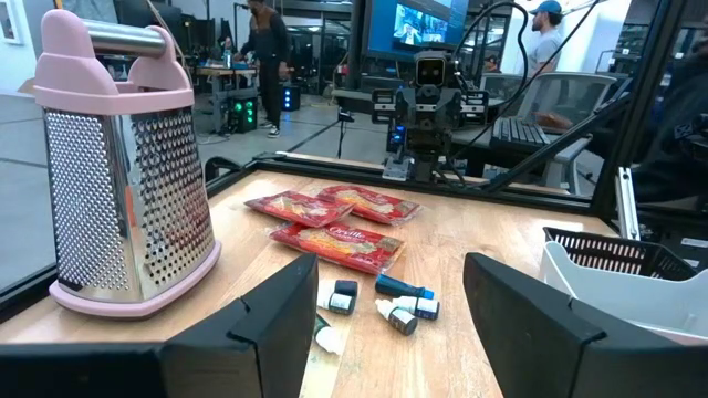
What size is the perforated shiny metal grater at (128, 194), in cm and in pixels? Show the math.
Physical size ≈ 25.4 cm
Opposite edges: (116, 24), (138, 316)
Size in the image = √((138 − 116)² + (316 − 24)²) = 293 px
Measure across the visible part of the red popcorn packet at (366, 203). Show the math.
Physical size ≈ 16.9 cm
Opposite edges: (322, 190), (412, 217)
Size in the image = √((412 − 322)² + (217 − 190)²) = 94 px
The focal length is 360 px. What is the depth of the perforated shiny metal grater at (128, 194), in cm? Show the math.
Distance = focal length × physical size / size in the image = 360 × 25.4 / 293 = 31.2 cm
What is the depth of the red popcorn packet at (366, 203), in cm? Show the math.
Distance = focal length × physical size / size in the image = 360 × 16.9 / 94 = 64.7 cm
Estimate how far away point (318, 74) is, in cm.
488.9
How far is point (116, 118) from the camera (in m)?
0.28
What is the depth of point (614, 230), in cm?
65.4
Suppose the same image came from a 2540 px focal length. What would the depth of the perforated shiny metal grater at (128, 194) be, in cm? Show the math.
Distance = focal length × physical size / size in the image = 2540 × 25.4 / 293 = 220.2 cm
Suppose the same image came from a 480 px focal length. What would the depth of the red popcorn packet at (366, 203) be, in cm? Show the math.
Distance = focal length × physical size / size in the image = 480 × 16.9 / 94 = 86.3 cm
